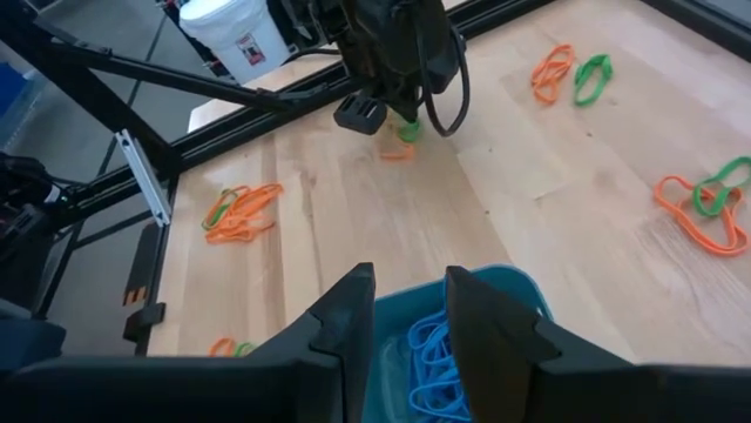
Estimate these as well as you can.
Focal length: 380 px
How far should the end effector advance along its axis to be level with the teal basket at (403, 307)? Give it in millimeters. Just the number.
172
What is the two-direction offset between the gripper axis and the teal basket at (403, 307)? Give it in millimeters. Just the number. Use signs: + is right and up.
(12, -128)
